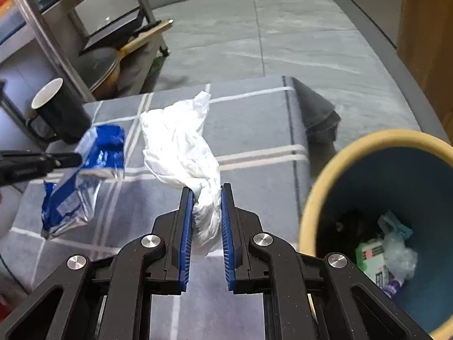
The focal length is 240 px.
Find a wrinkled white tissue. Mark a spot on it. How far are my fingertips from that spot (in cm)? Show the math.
Where the fingertips would meet: pixel (210, 201), depth ≈ 12.9 cm
Wrinkled white tissue: pixel (178, 155), depth ≈ 13.7 cm
Ahead = object depth - fingertip depth = 13.7 - 12.9 = 0.8 cm
Right of the fingertips ≈ -1.8 cm
Down from the fingertips ≈ -2.4 cm
Total distance = sqrt(ahead^2 + right^2 + down^2) = sqrt(0.8^2 + (-1.8)^2 + (-2.4)^2) = 3.1 cm
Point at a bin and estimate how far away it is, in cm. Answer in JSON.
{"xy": [408, 173], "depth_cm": 24.6}
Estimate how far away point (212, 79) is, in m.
0.840
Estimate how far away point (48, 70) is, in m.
0.807
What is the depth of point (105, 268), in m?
0.067
